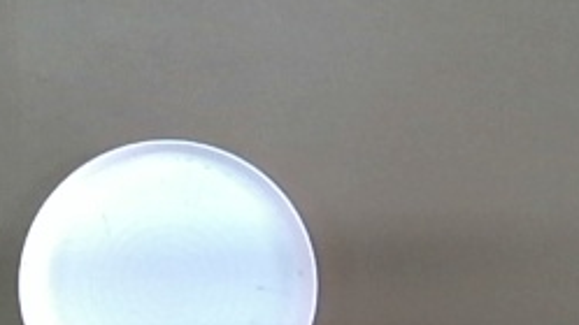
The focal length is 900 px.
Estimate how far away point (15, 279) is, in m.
0.576
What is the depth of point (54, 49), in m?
0.558
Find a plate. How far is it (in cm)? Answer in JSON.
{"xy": [170, 268], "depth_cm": 57.4}
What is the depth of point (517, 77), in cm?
56.7
